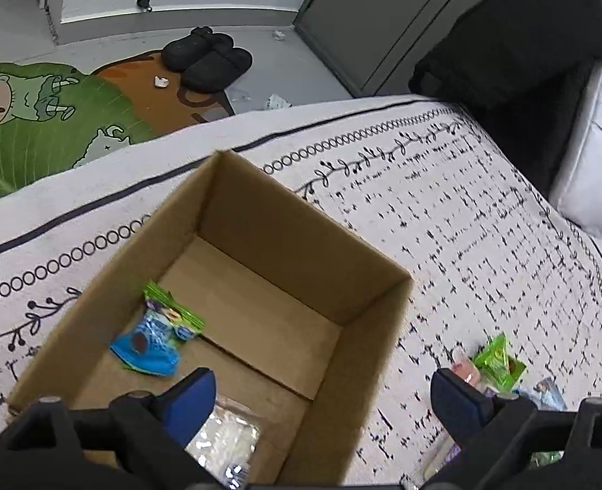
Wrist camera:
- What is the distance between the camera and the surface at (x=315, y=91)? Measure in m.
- It's 1.30m away.
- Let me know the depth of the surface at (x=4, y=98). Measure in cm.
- Roughly 79cm from the viewpoint.
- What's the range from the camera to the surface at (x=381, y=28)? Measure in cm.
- The surface at (x=381, y=28) sits about 121cm away.
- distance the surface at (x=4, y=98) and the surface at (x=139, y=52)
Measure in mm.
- Roughly 427mm in a straight line.
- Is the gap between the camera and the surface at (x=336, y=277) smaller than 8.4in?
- No.
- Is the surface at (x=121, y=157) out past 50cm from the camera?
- No.
